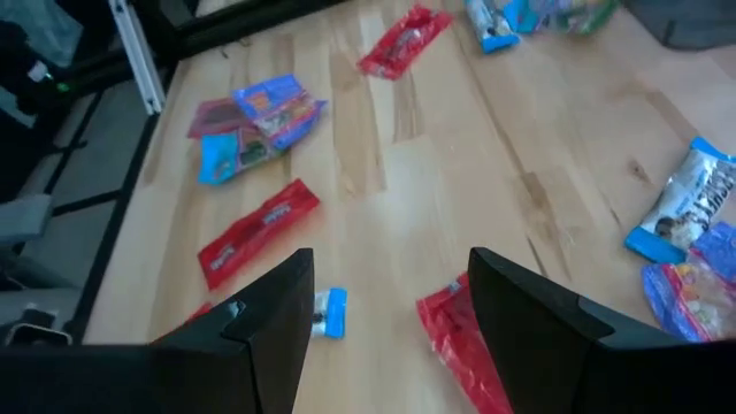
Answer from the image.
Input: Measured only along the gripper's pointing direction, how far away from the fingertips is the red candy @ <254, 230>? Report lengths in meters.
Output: 0.186 m ahead.
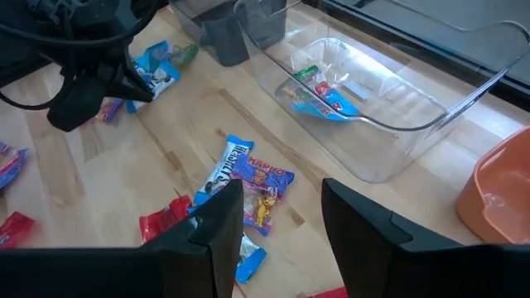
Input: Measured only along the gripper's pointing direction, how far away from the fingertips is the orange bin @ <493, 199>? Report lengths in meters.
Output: 0.118 m ahead.
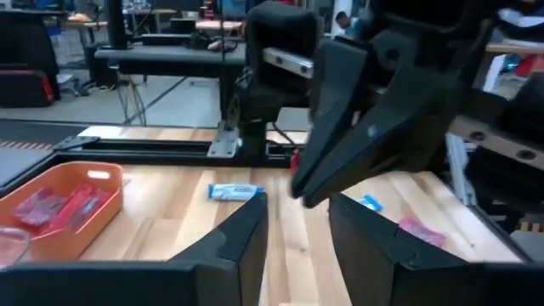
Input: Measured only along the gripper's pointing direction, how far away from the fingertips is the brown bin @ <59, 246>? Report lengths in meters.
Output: 0.146 m ahead.
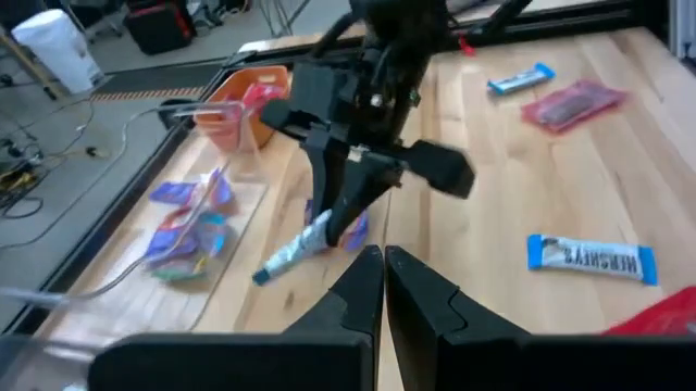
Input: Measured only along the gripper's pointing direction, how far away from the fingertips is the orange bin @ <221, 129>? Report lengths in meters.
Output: 0.398 m ahead.
